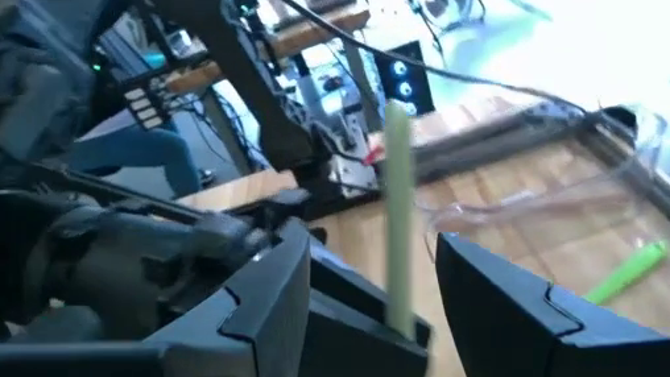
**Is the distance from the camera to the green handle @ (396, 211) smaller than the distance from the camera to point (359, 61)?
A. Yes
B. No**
A

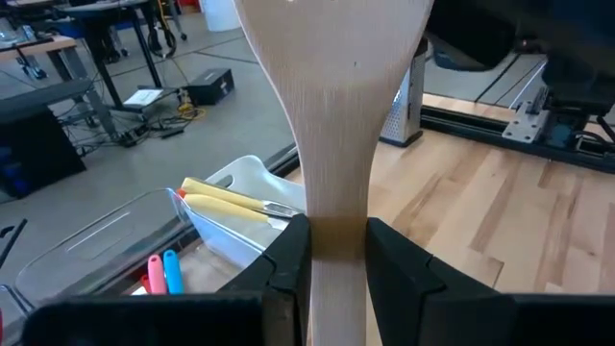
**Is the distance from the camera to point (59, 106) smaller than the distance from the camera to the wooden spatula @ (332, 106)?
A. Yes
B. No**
B

